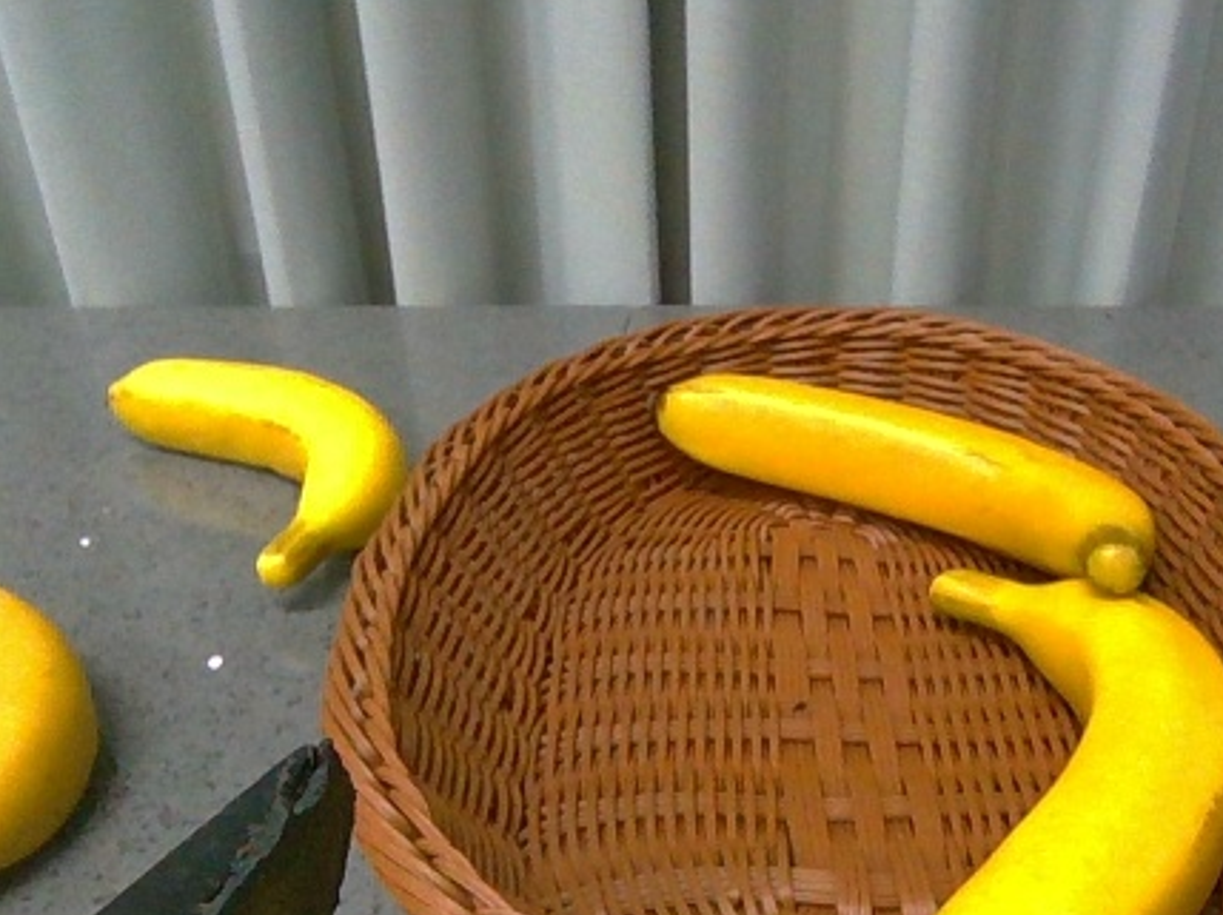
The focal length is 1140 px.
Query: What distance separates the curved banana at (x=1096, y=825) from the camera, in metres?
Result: approx. 0.24 metres
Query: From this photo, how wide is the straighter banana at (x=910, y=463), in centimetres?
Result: approx. 4 centimetres
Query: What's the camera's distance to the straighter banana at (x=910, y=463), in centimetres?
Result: approx. 38 centimetres
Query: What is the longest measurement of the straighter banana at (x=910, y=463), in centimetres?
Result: approx. 17 centimetres
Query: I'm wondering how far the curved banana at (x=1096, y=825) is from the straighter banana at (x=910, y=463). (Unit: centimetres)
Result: approx. 17 centimetres
